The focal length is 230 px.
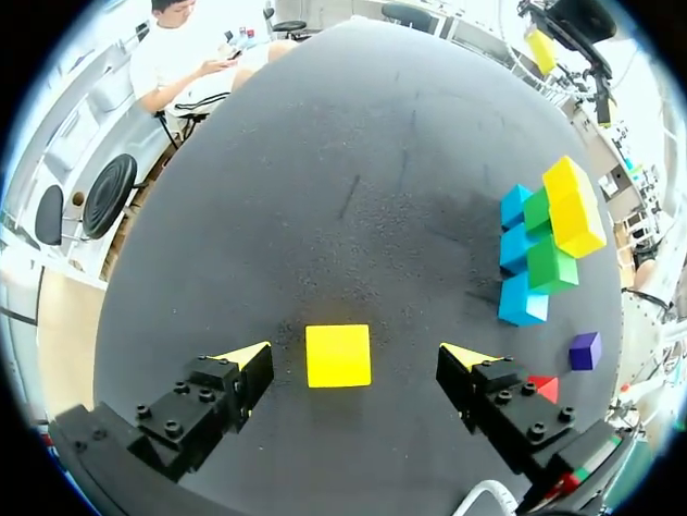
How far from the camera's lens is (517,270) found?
14.2 centimetres

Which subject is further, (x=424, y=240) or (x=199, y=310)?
(x=424, y=240)

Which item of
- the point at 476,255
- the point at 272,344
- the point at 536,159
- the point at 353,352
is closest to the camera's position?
the point at 353,352

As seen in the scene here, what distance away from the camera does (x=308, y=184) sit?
16.5cm

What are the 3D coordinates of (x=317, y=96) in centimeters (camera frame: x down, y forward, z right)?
(-17.6, 20.4, -3.0)

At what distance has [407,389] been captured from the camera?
0.124 m

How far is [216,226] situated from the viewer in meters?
0.149

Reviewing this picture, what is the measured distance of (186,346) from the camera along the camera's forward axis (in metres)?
0.121

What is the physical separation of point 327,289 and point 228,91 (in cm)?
91.5

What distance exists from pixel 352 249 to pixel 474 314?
0.099m

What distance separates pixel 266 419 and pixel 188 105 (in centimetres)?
109.3

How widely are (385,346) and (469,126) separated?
0.841 feet

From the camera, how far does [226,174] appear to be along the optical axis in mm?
164

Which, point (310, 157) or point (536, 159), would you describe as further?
point (536, 159)

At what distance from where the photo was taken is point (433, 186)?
173 mm

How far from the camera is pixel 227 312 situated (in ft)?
0.431

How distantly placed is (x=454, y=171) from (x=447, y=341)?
14.7 centimetres

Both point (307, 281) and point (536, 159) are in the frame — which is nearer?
point (307, 281)

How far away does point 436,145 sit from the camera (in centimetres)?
19.1

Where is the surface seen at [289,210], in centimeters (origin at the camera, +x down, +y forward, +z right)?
(-3.3, 15.7, -3.8)

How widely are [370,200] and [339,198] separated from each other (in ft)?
0.073

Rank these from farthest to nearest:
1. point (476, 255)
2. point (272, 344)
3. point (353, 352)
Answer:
point (476, 255), point (272, 344), point (353, 352)

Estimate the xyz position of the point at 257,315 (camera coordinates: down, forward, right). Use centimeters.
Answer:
(3.5, 13.3, -5.4)
